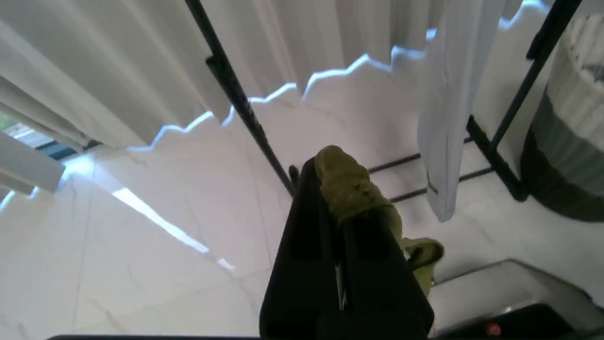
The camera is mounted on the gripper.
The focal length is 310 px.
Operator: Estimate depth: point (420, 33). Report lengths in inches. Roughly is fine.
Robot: Approximately 53 in.
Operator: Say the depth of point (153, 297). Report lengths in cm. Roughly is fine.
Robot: Approximately 115 cm.
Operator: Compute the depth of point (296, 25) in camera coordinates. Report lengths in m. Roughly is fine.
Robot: Approximately 1.25 m.
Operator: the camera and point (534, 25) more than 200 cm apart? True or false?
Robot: False.
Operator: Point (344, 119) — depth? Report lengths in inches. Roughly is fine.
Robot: Approximately 54 in.
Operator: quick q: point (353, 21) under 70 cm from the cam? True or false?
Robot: False.
